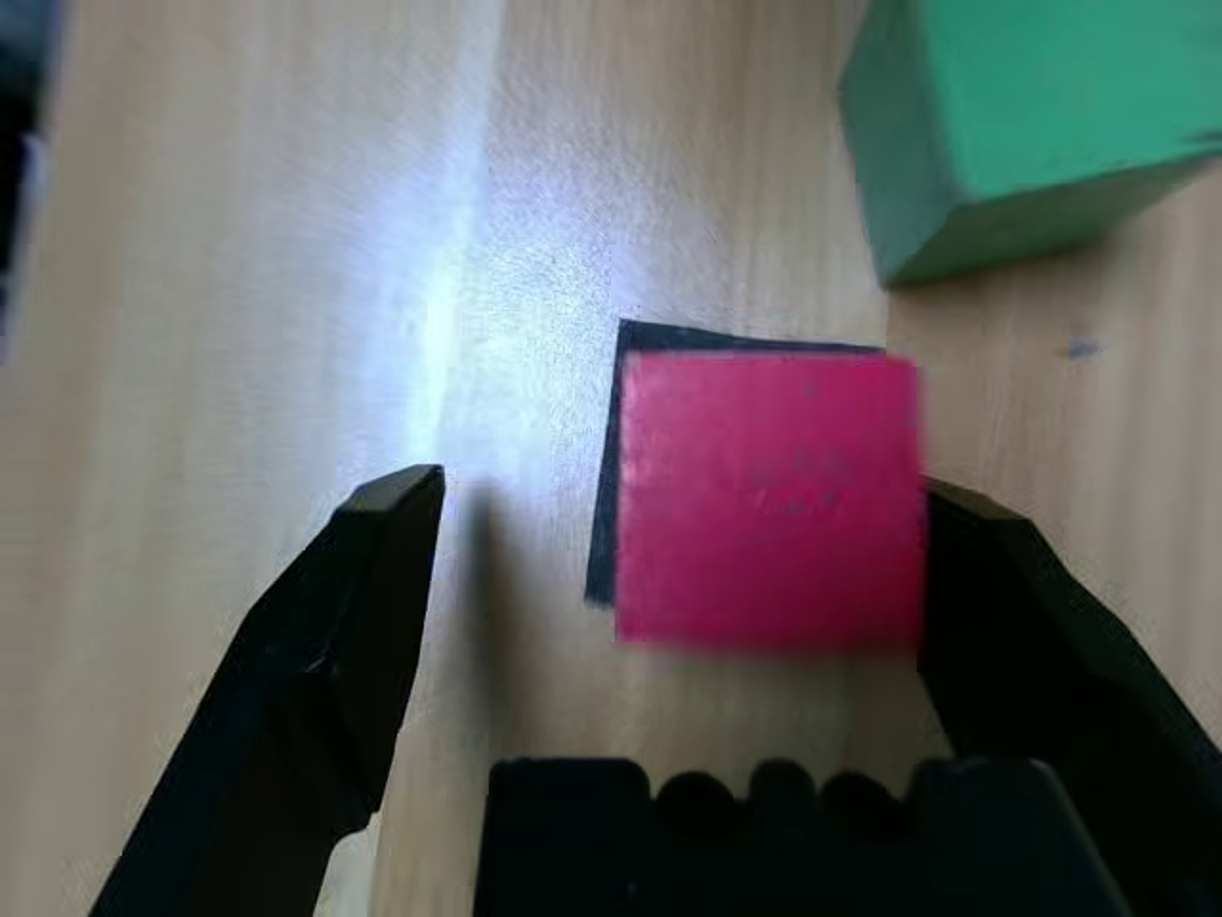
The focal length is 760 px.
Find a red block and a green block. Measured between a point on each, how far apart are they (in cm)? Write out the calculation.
Red block: pixel (774, 488), depth ≈ 10.5 cm
Green block: pixel (1012, 125), depth ≈ 10.7 cm
Difference across the image ≈ 6.3 cm
Depth difference = 10.7 − 10.5 = 0.2 cm
Straight-line distance = √(difference across the image² + depth difference²) = √(6.3² + 0.2²) = 6.3 cm
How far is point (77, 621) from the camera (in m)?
0.151
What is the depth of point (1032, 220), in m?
0.121
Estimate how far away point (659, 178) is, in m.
0.152
